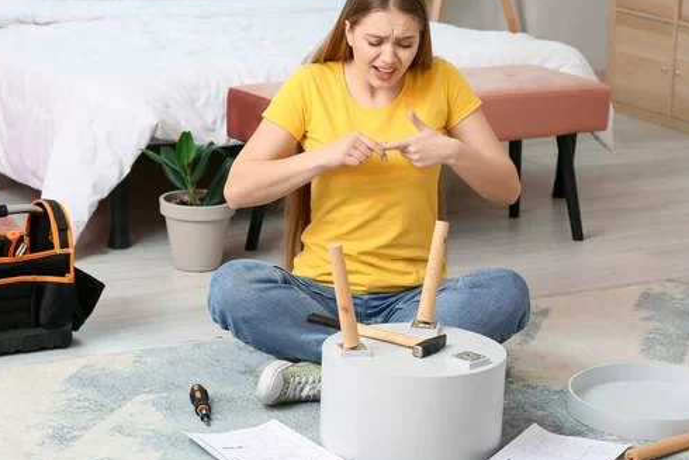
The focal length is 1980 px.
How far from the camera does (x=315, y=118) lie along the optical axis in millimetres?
3279

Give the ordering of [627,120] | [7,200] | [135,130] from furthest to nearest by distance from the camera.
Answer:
[627,120] → [7,200] → [135,130]

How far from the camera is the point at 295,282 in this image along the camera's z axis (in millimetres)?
3351

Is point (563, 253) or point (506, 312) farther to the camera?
point (563, 253)

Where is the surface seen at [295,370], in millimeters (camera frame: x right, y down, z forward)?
(-81, 233, 3293)

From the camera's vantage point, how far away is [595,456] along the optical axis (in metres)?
3.01

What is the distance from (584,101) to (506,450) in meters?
2.12

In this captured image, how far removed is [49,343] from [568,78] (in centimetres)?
190

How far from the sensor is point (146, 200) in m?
5.54

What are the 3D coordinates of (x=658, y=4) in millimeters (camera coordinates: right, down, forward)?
(1160, -830, 7303)

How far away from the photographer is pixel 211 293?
3.34 metres

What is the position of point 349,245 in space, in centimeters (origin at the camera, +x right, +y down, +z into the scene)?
(1, 3, 331)

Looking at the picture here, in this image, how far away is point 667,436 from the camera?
314cm

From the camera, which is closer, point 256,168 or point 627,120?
point 256,168

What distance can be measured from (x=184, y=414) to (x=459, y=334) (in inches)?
20.0

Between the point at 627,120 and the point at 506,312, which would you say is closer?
the point at 506,312

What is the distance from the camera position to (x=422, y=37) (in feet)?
10.7

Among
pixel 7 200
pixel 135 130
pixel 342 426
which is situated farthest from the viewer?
pixel 7 200

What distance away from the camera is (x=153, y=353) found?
370 cm

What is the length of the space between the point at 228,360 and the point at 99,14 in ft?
8.64

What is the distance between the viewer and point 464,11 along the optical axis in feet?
28.1

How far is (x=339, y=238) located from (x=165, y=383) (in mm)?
422

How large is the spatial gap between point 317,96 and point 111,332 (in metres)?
0.87
